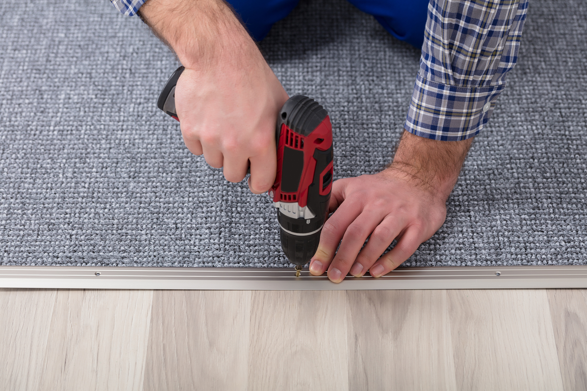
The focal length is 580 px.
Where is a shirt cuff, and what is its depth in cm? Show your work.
Location: (449, 110)
Edge pixels: (408, 115), (495, 104)
Apparent size = √((495 − 408)² + (115 − 104)²) = 88 px
Actual size ≈ 9.0 cm
Distance = focal length × actual size ÷ apparent size = 580 × 9.0 ÷ 88 = 59.3 cm
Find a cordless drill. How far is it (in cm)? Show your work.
Location: (292, 172)
Edge pixels: (183, 68), (317, 247)
Apparent size = √((317 − 183)² + (247 − 68)²) = 224 px
Actual size ≈ 19.2 cm
Distance = focal length × actual size ÷ apparent size = 580 × 19.2 ÷ 224 = 49.7 cm
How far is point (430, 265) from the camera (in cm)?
61.5
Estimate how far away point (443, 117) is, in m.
0.59
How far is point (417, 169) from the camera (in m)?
0.62
